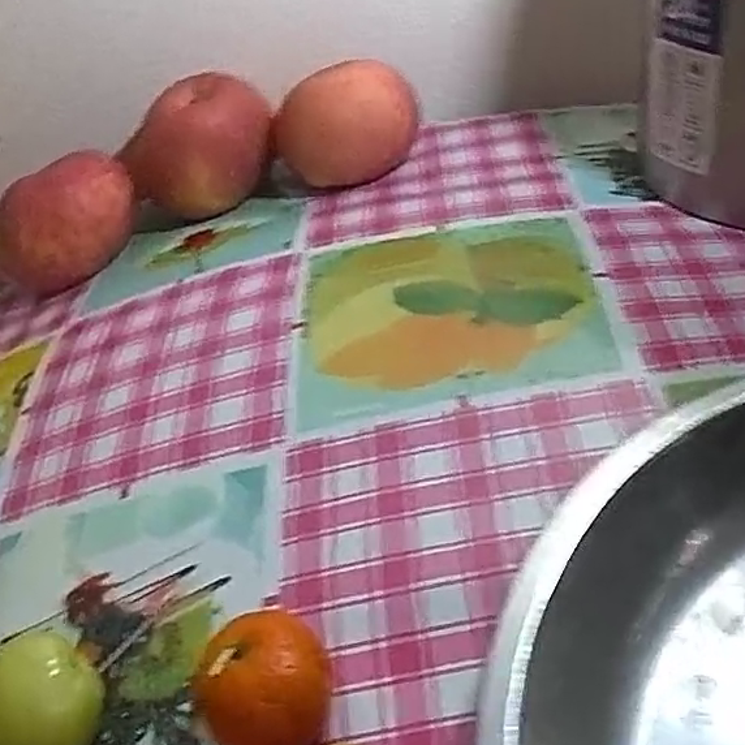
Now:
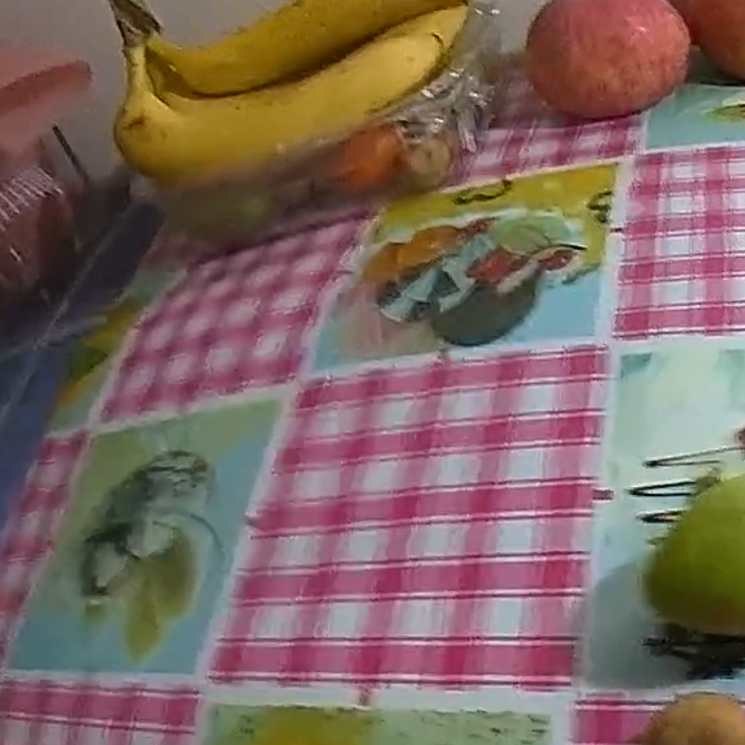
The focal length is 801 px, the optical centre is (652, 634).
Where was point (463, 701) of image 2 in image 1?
out of view
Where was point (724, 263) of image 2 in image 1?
[92, 426]
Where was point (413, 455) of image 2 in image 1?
out of view
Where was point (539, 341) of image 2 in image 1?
out of view
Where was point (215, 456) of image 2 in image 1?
out of view
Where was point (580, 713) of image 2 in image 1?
out of view
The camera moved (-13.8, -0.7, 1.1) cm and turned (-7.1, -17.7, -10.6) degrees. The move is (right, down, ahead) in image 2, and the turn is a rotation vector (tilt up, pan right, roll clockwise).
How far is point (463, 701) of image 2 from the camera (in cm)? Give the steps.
Same point in image 1: out of view, so can't triangulate
Depth ≈ 21.6 cm
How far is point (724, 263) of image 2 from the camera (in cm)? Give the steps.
Same point in image 1: (92, 426)
Lens distortion: too large to triangulate
Depth ≈ 27.1 cm
